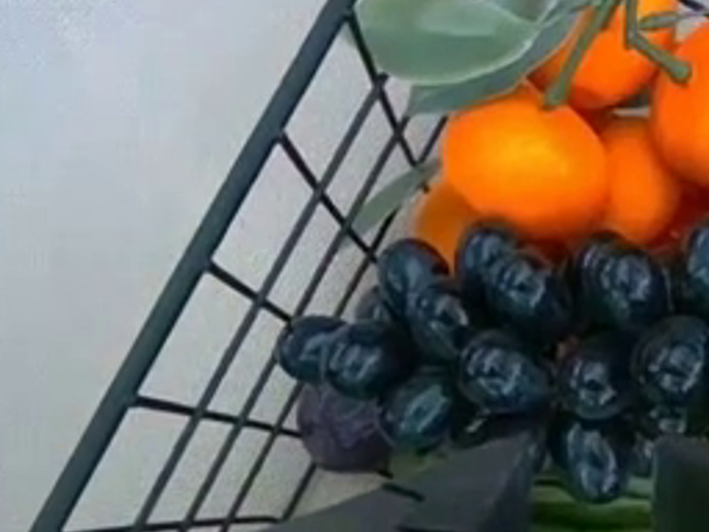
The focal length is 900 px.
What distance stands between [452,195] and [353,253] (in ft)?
0.231

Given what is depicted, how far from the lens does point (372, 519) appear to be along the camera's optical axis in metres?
0.069

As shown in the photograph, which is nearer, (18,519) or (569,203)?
(569,203)

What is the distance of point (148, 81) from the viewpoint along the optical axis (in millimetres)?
313

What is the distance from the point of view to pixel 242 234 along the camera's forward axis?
30.5 cm

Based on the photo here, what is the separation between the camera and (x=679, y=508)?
90 mm

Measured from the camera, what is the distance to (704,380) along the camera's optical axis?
0.582 ft

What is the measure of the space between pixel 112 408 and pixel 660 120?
14.7 centimetres

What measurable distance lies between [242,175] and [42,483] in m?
0.163

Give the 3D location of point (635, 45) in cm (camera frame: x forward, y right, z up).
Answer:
(21.4, 6.9, 5.4)

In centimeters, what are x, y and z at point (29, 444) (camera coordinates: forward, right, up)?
(29.6, -10.0, -5.7)

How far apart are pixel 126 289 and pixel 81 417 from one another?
43 millimetres

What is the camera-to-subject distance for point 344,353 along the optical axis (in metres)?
0.210

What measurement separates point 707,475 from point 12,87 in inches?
11.11

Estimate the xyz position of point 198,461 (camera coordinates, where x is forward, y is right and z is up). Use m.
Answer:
(0.294, -0.049, -0.063)

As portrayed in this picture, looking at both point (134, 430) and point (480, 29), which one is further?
point (134, 430)

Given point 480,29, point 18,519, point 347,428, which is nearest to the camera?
point 480,29

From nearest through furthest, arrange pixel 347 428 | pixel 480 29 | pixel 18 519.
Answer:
pixel 480 29, pixel 347 428, pixel 18 519

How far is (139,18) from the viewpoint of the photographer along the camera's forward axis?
1.038ft

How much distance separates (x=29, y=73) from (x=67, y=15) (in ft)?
0.075

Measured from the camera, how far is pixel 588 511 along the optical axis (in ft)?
0.753

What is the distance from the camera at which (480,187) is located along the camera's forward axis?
8.86 inches

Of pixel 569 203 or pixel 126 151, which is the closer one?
pixel 569 203
